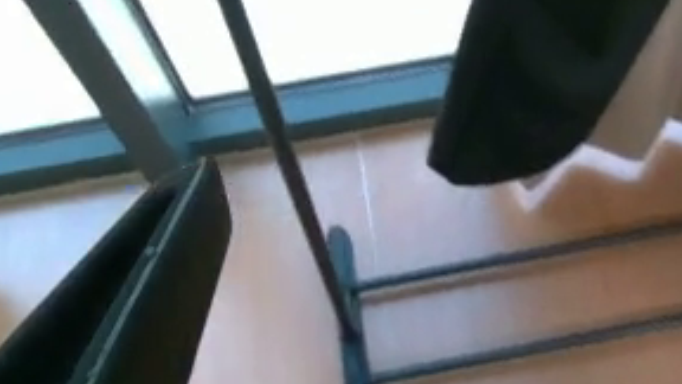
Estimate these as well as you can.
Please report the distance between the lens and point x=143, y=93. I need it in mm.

1244 mm

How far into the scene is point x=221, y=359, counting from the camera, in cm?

125.8 cm

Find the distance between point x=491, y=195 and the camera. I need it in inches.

52.6 in

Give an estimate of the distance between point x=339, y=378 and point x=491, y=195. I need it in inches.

16.1 in

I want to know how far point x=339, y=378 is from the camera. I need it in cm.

120.7 cm

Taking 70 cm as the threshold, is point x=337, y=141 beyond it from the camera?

Yes

